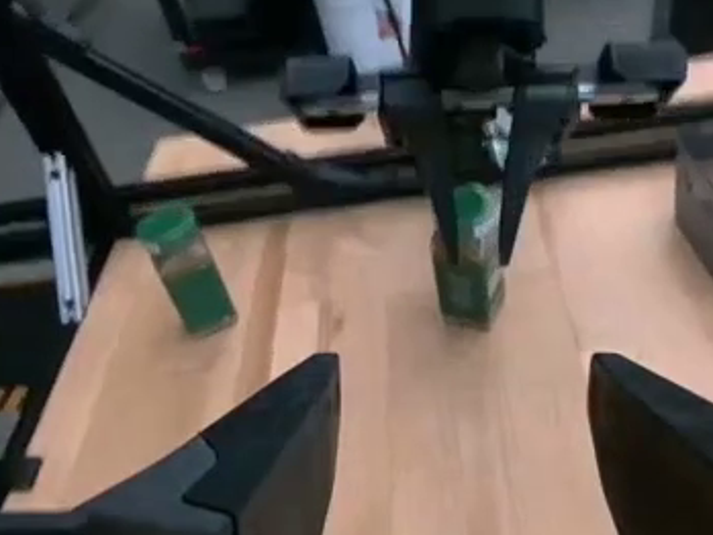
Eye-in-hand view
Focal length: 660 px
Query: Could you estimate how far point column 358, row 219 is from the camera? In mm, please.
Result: Roughly 644 mm from the viewpoint.
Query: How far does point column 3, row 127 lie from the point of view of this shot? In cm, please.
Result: About 290.9 cm.
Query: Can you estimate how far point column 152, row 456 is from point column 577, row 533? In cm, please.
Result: Looks like 29.7 cm.
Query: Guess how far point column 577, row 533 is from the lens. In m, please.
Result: It's about 0.385 m away.
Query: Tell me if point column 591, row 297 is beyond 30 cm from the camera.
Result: Yes.
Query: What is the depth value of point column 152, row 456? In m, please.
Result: 0.489 m from the camera.
